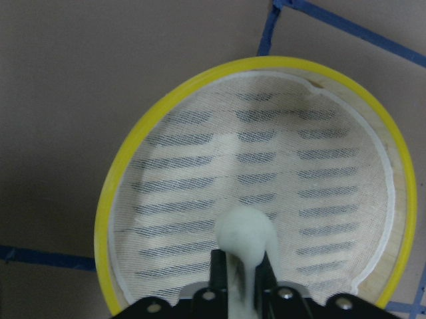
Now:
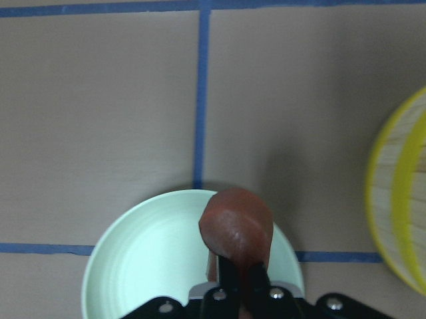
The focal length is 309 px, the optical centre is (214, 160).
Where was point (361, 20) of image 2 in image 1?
out of view
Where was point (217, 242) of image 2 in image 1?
moved
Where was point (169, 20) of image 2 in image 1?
out of view
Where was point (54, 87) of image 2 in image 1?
out of view
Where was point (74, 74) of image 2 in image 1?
out of view
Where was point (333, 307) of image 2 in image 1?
on the gripper
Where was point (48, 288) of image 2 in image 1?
out of view
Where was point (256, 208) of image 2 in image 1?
moved
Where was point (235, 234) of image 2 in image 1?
moved
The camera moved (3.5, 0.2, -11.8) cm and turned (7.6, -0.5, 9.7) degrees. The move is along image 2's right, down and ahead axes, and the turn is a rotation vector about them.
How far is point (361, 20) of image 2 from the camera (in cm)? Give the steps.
Same point in image 1: out of view, so can't triangulate
Depth by eye ≈ 29.3 cm
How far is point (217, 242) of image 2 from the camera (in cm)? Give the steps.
Same point in image 1: it moved, so can't triangulate
Depth by eye ≈ 14.3 cm
